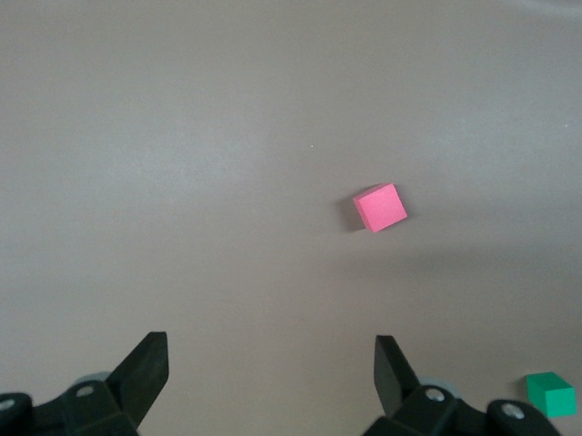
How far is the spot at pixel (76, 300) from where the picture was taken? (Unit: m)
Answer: About 0.638 meters
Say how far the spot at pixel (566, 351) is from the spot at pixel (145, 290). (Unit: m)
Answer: About 0.774 meters
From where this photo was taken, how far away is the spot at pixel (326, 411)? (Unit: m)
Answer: About 0.658 meters
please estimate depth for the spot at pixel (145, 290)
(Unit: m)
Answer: About 0.634 meters
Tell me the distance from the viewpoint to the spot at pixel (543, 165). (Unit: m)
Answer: About 0.603 meters
